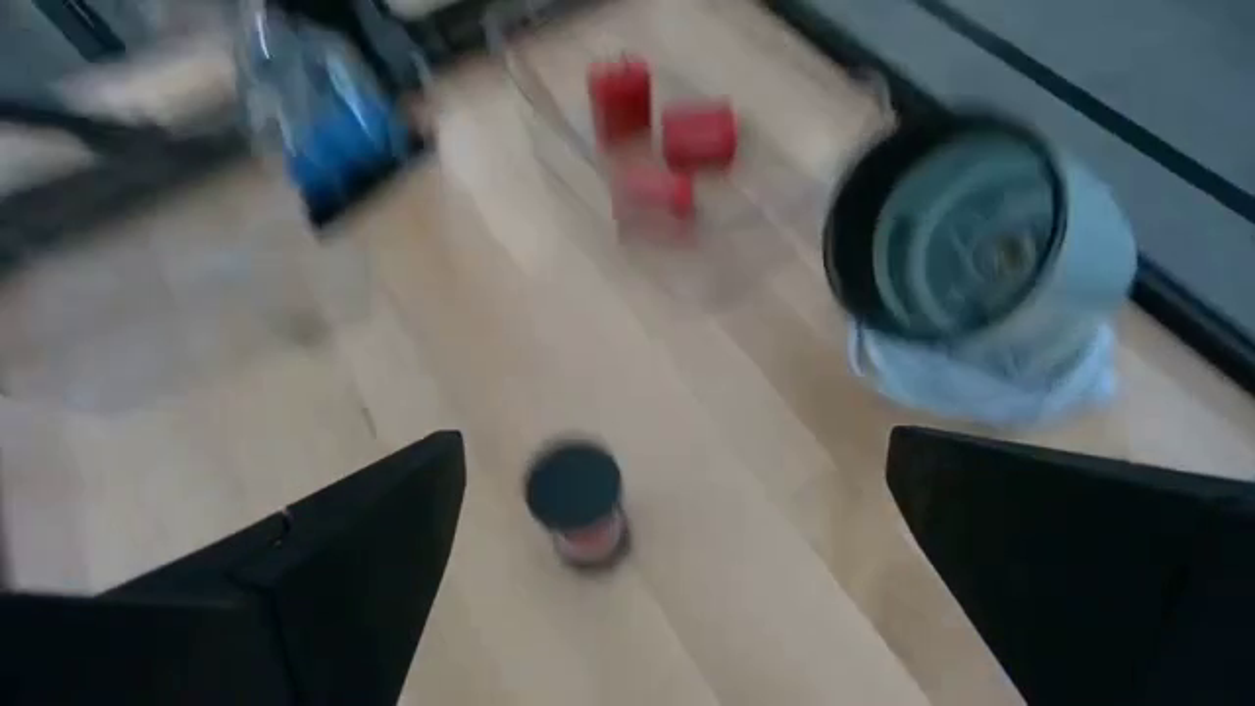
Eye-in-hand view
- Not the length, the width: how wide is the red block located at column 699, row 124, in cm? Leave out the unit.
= 6
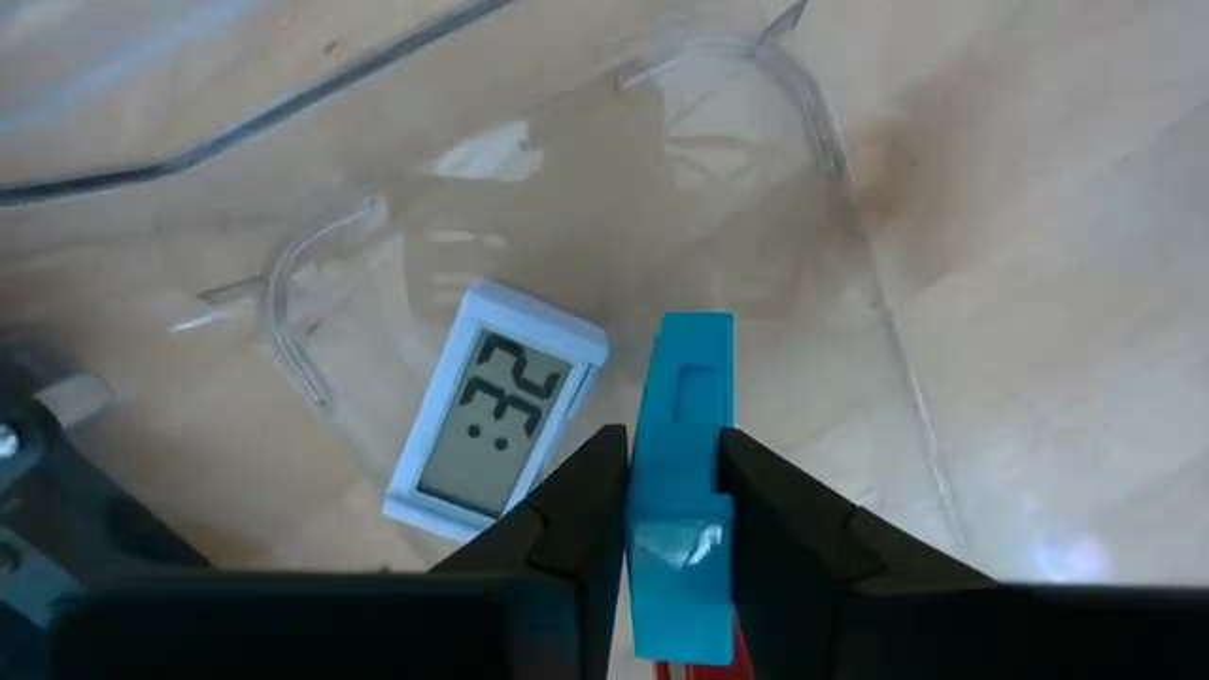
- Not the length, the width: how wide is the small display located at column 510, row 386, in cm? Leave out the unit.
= 2
